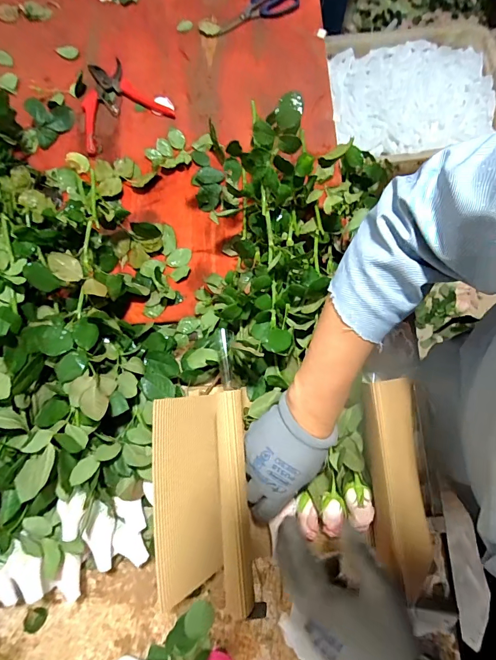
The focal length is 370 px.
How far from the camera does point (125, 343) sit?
1.898 feet

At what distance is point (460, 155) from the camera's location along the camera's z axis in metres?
0.260

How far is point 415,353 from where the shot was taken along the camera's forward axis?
1.765 ft

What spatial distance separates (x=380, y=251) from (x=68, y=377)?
398 millimetres

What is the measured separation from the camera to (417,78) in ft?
3.970

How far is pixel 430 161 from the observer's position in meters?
0.280

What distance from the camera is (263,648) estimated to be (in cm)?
52.0

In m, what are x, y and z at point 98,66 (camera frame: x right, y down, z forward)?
(-0.268, -0.482, 0.681)

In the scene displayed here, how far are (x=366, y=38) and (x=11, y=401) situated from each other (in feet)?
4.955

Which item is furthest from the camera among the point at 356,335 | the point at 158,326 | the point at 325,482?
the point at 158,326

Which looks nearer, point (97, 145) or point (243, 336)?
point (243, 336)

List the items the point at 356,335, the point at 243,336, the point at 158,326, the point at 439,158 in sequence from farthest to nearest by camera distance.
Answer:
the point at 158,326 > the point at 243,336 > the point at 356,335 > the point at 439,158

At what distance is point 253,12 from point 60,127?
0.416 m

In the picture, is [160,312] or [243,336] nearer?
[243,336]

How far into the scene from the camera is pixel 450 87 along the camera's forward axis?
1.229m

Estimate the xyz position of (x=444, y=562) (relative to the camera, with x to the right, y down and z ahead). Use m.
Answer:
(0.270, 0.317, 0.505)

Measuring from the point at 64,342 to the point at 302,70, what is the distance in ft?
2.028

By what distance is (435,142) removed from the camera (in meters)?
1.196

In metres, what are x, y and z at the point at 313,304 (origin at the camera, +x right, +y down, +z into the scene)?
(0.087, -0.034, 0.472)

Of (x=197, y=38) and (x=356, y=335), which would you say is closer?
(x=356, y=335)

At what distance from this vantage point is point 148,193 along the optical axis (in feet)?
2.087

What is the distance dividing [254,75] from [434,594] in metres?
0.871

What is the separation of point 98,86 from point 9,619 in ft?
2.741
